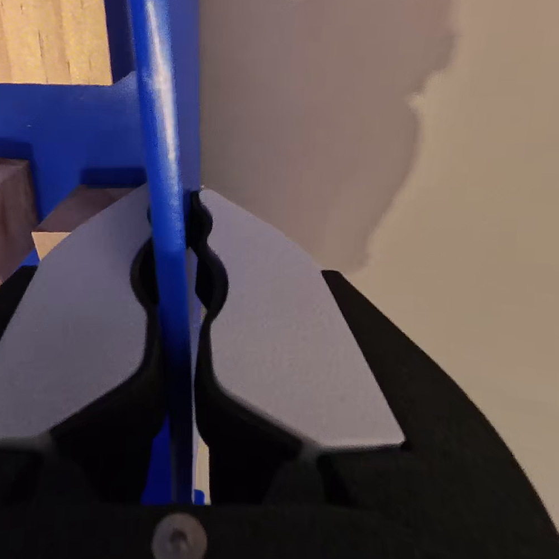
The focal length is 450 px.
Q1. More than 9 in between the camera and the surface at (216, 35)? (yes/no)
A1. no

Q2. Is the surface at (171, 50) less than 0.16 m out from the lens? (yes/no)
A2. yes

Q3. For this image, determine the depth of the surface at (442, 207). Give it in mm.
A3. It's roughly 210 mm from the lens.

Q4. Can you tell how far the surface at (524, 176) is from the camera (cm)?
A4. Depth: 20.0 cm.

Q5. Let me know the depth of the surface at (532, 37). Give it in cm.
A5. It's about 17.0 cm away.

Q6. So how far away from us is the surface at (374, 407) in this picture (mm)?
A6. It's 75 mm away.

